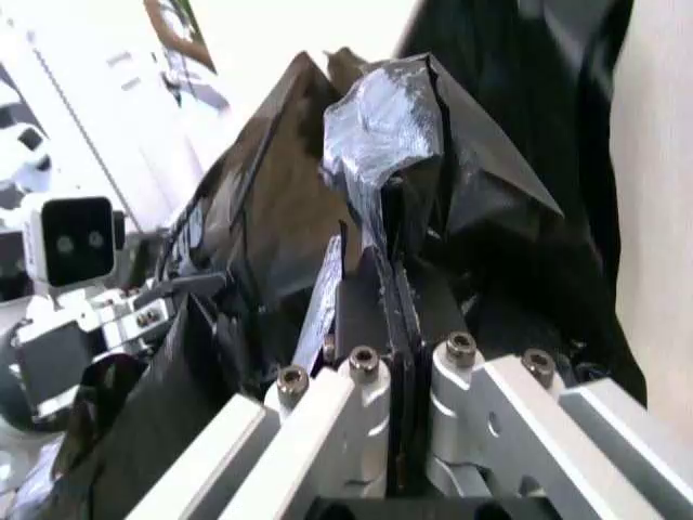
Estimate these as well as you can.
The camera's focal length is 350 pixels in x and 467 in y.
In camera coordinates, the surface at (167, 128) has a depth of 1167mm.
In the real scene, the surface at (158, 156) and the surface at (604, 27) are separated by 1212mm, point to point.
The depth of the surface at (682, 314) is 393mm.
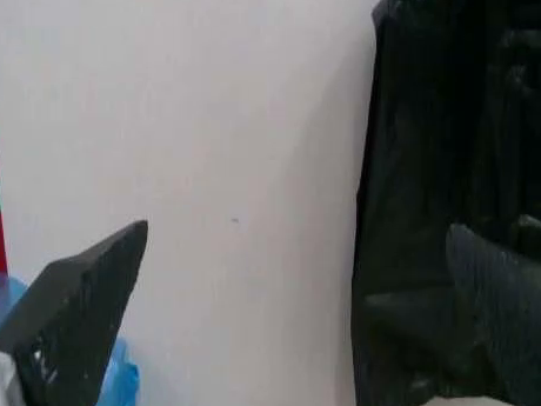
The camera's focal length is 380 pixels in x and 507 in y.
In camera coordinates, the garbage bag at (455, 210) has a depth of 464mm.
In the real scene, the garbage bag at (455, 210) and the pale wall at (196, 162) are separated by 315mm, point to point.
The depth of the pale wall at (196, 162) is 459mm.
